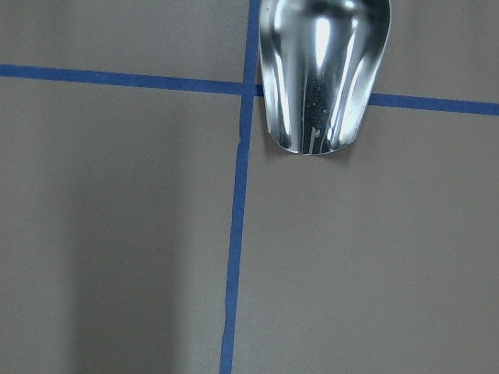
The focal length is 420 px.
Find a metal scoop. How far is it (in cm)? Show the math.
Location: (323, 19)
Opposite edges: (261, 62), (380, 62)
Apparent size = 380 - 261 = 119 px
Physical size ≈ 8.9 cm
Distance = focal length * physical size / apparent size = 420 * 8.9 / 119 = 31.4 cm
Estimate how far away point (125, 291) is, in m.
0.348
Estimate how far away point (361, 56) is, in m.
0.316
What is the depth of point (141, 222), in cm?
34.8
